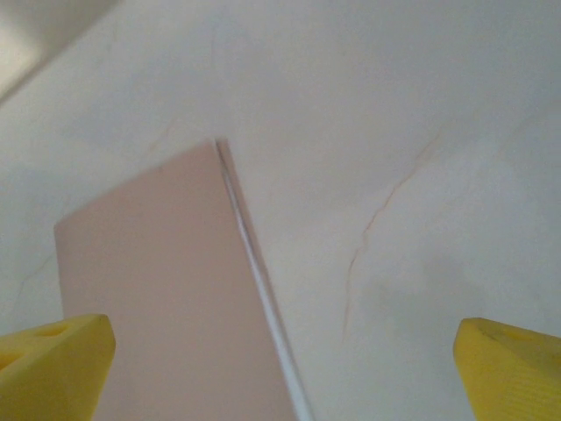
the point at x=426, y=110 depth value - 11 in
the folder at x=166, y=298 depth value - 14 in
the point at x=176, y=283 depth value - 13 in
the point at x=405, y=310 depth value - 10 in
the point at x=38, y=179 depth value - 19 in
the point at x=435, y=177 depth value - 10 in
